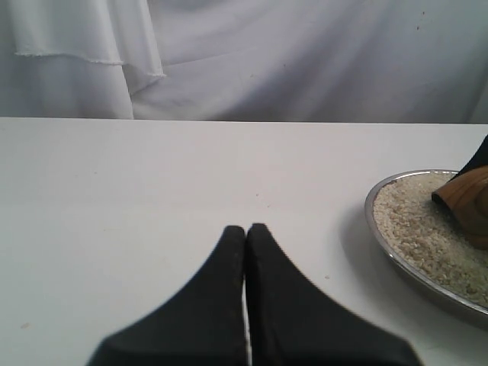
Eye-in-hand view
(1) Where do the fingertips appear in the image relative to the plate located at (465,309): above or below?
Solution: Above
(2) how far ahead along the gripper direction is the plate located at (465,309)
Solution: Approximately 12.9 centimeters
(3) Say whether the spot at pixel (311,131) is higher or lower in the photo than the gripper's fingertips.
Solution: Higher
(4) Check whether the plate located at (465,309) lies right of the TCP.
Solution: Yep
